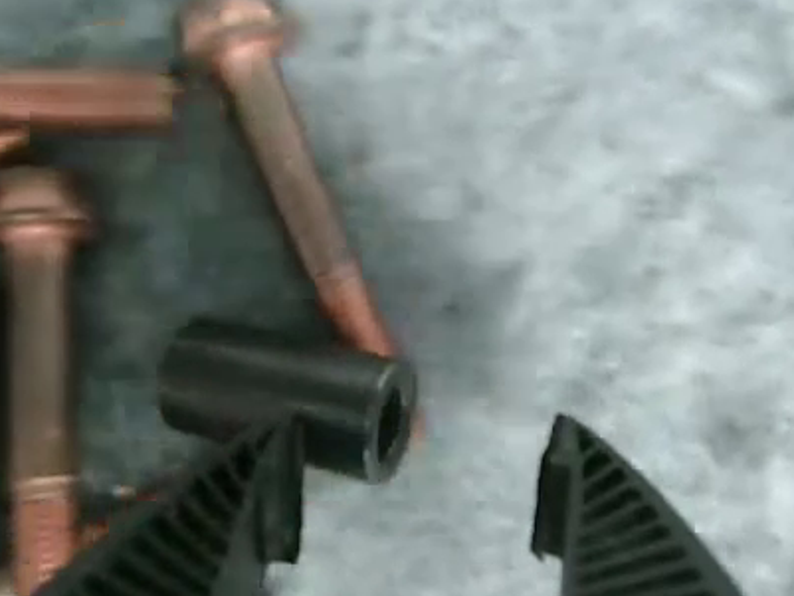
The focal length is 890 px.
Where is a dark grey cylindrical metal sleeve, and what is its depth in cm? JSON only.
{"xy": [230, 377], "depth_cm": 12.9}
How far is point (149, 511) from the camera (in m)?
0.102
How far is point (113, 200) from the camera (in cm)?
14.1
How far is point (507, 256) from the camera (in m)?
0.142
